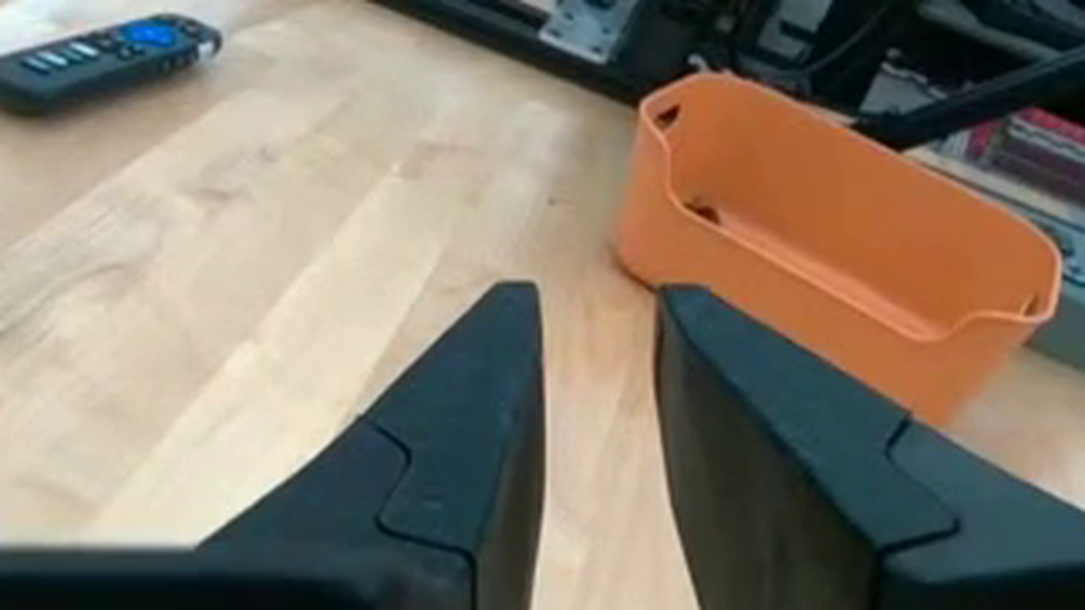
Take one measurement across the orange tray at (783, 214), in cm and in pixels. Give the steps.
Actual span ~ 18.7 cm
Opposite edges: (635, 150), (1022, 340)
Apparent span = sqrt((1022 - 635)**2 + (340 - 150)**2) = 431 px
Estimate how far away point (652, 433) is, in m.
0.43
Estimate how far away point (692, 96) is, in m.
0.59
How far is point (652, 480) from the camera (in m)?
0.40
